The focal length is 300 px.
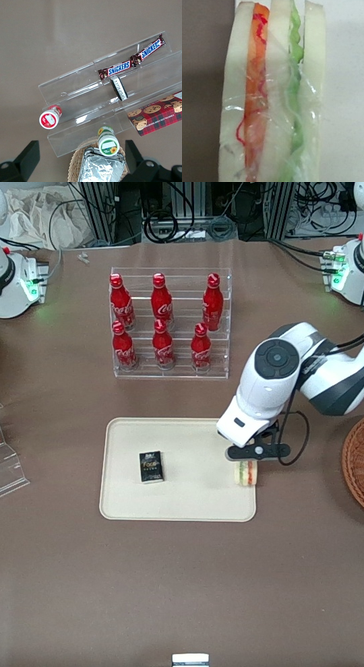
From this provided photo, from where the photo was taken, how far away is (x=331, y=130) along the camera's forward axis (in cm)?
25.3

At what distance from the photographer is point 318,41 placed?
0.13 m

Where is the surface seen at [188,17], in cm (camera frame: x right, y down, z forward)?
(-6.6, -5.9, 24.6)

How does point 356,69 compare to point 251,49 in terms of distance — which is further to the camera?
point 356,69

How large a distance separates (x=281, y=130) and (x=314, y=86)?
0.02 metres

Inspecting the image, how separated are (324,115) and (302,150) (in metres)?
0.14

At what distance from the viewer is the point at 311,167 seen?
4.68 inches

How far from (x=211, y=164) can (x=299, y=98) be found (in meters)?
0.17

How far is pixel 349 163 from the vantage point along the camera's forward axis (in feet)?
0.84

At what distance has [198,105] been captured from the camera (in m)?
0.26

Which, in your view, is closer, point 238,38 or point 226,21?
point 238,38

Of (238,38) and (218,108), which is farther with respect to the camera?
(218,108)

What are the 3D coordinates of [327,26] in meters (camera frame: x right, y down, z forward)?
(0.044, -0.052, 0.237)

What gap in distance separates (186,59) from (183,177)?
100 millimetres

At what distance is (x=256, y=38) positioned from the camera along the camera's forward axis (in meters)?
0.12

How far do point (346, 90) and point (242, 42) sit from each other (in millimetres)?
144

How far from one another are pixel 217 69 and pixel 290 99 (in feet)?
0.47

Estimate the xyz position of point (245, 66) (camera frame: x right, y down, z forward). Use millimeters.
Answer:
(-10, -10, 121)

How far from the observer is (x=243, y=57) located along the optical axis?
0.400ft

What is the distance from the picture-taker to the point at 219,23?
245mm

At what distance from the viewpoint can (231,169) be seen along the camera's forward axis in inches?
4.44
